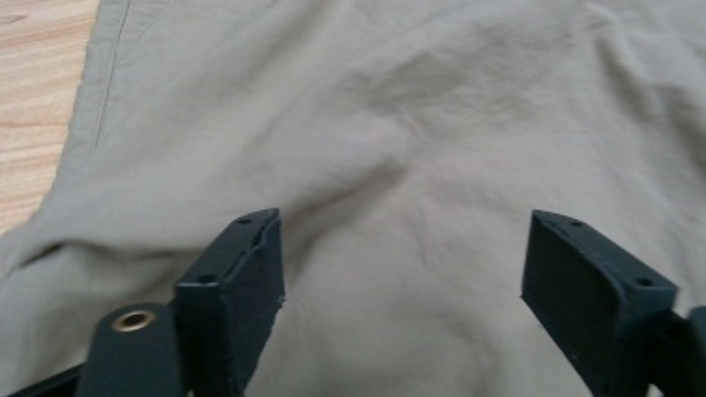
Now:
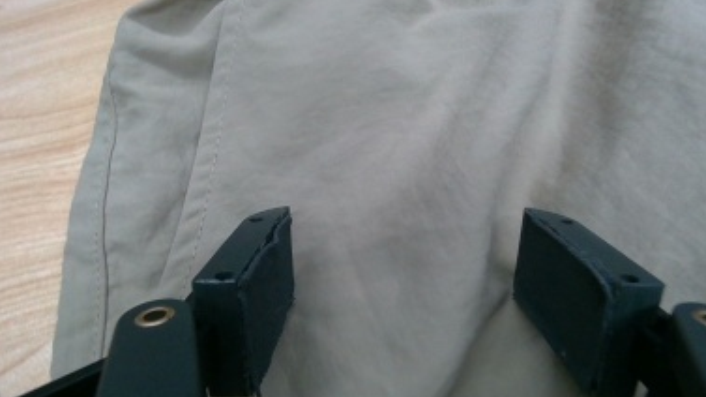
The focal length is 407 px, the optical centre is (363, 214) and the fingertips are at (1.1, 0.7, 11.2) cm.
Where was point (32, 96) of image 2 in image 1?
[68, 104]
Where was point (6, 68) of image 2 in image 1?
[39, 76]
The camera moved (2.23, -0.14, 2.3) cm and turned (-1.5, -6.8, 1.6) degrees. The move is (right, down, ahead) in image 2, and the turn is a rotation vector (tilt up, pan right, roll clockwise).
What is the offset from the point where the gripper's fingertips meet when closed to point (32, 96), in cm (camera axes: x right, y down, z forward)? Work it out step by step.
In image 1: (68, 104)
Lens distortion: small
With the camera's turn undone = (68, 104) rotated by (1.5, 6.8, -1.6) degrees = (132, 108)
Shift in x = 132 - 32 = 100 px
Pixels from centre = 132 - 363 = -231 px
Depth = (focal length * move right - pixels from centre * move ahead) / shift = (407 * 2.23 - (-231) * 2.3) / 100 = (907.61 - (-531.3)) / 100 = 1438.91 / 100 = 14.4 cm
Right of the camera = (x - centre x) * depth / focal length = (32 - 363) * 14.4 / 407 = -11.7 cm
Down from the camera = (y - centre y) * depth / focal length = (96 - 214) * 14.4 / 407 = -4.2 cm
Offset = (right, down, depth) - fingertips = (-11.7, -4.2, 14.4) - (1.1, 0.7, 11.2) = (-12.8, -4.9, 3.2) cm
Is that point where the fingertips would close? no
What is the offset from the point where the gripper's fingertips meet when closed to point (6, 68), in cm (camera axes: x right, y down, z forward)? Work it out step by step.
In image 1: (39, 76)
Lens distortion: small
With the camera's turn undone = (39, 76) rotated by (1.5, 6.8, -1.6) degrees = (106, 84)
Shift in x = 106 - 6 = 100 px
Pixels from centre = 106 - 363 = -257 px
Depth = (focal length * move right - pixels from centre * move ahead) / shift = (407 * 2.23 - (-257) * 2.3) / 100 = (907.61 - (-591.1)) / 100 = 1498.71 / 100 = 15.0 cm
Right of the camera ~ -13.3 cm
Down from the camera ~ -5.5 cm
Offset = (right, down, depth) - fingertips = (-13.3, -5.5, 15.0) - (1.1, 0.7, 11.2) = (-14.4, -6.2, 3.8) cm
Is that point where the fingertips would close? no
